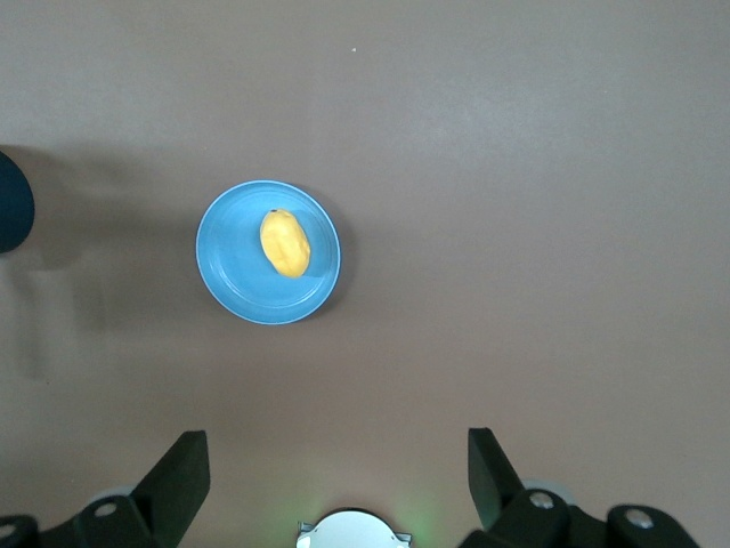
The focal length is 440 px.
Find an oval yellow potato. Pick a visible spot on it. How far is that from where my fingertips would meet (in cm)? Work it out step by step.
Where the fingertips would meet: at (338, 436), depth ≈ 16.4 cm
Oval yellow potato: at (285, 242), depth ≈ 54.1 cm
Forward = object depth - fingertip depth = 54.1 - 16.4 = 37.7 cm
Right of the fingertips ≈ -8.9 cm
Down from the fingertips ≈ -10.0 cm
Straight-line distance = sqrt(forward^2 + right^2 + down^2) = sqrt(37.7^2 + (-8.9)^2 + (-10.0)^2) = 40.0 cm
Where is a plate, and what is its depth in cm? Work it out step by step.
Location: (244, 282)
Opposite edges: (196, 252), (340, 252)
Size in the image = 340 - 196 = 144 px
True size ≈ 19.9 cm
Depth = focal length * true size / size in the image = 440 * 19.9 / 144 = 60.8 cm
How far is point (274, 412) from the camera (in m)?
0.672
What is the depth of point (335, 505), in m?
0.704
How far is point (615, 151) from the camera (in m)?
0.550
